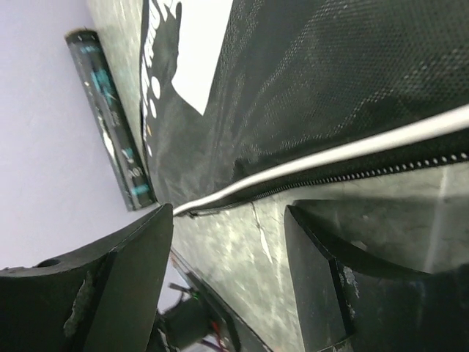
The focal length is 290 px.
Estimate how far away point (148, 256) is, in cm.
10.7
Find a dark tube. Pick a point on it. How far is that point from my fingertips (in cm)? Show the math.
Where the fingertips would meet: pixel (230, 210), depth ≈ 14.9 cm
Dark tube: pixel (83, 43), depth ≈ 58.2 cm
Forward = object depth − fingertip depth = 58.2 − 14.9 = 43.3 cm
Right of the fingertips ≈ -31.5 cm
Down from the fingertips ≈ -28.6 cm
Distance = √(forward² + right² + down²) = √(43.3² + (-31.5)² + (-28.6)²) = 60.7 cm
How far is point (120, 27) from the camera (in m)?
0.373
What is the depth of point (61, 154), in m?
0.619
